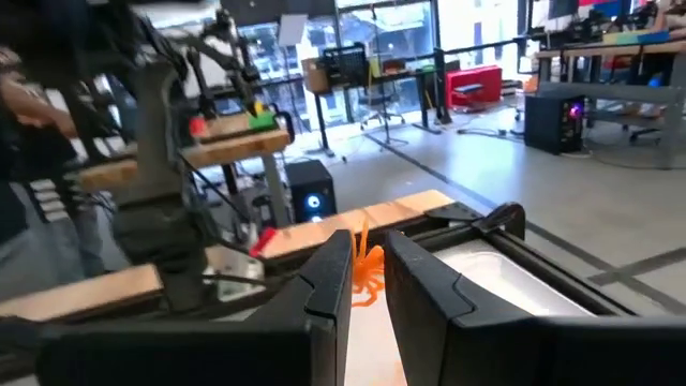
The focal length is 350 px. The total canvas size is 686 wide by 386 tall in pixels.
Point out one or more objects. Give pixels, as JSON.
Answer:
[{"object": "small orange trinket", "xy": [367, 266]}]

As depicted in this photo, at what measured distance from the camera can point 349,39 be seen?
12.709ft

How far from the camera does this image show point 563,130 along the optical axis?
2.874 metres

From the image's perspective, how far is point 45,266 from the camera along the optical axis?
224.0 cm

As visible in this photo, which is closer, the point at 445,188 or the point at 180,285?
the point at 180,285

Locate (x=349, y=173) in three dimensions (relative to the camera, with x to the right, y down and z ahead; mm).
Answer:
(93, -175, 3431)

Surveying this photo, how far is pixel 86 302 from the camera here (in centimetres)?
45.6

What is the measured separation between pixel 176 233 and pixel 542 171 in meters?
2.982

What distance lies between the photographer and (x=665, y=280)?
4.884 ft

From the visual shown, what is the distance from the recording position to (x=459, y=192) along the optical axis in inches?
102.60

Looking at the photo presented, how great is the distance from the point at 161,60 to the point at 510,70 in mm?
4860

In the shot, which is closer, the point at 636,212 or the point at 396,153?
the point at 636,212

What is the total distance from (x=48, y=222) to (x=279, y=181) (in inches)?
35.19

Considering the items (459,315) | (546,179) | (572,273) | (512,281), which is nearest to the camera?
(459,315)

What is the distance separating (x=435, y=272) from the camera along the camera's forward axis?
0.254 ft

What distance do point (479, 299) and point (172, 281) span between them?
14.66 inches

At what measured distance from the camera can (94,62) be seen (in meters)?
0.260

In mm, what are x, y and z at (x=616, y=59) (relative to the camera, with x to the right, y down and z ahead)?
(2318, -1101, 2894)
